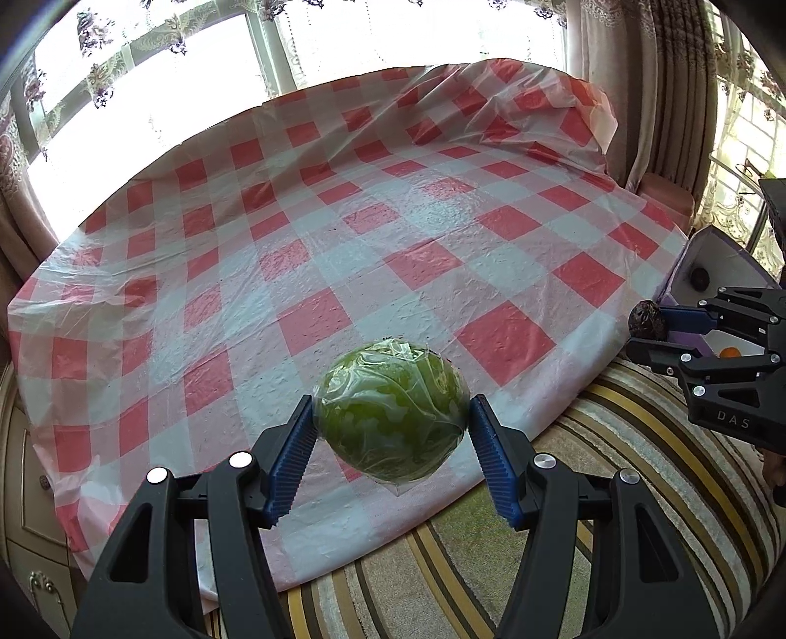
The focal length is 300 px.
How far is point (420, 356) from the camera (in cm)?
10.6
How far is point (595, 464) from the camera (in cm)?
12.8
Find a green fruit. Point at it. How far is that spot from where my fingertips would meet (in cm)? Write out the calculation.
Where the fingertips would meet: at (394, 404), depth ≈ 13.1 cm
Green fruit: at (391, 404), depth ≈ 9.3 cm
Forward = object depth - fingertip depth = 9.3 - 13.1 = -3.8 cm
Right of the fingertips ≈ -0.1 cm
Down from the fingertips ≈ -1.0 cm
Straight-line distance = √(forward² + right² + down²) = √((-3.8)² + (-0.1)² + (-1.0)²) = 3.9 cm
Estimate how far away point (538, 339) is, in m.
0.205
